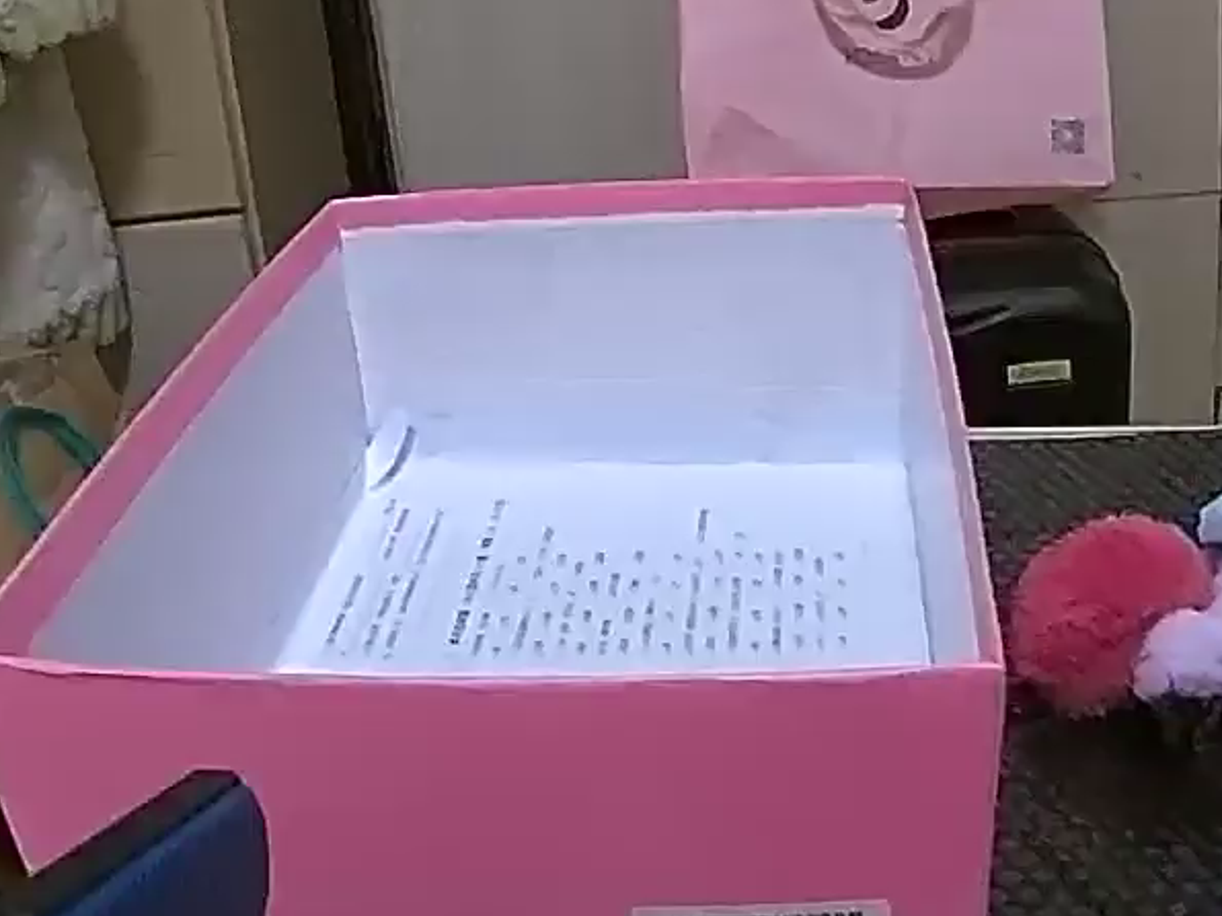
Input: If every pixel's x were replaced by width minus x, which side would the pink pompom land on, right or left?
Output: Left
Input: Pushing the pink pompom from its left side in the image, would it travel toward the middle or the edge of the photo?
Output: The edge
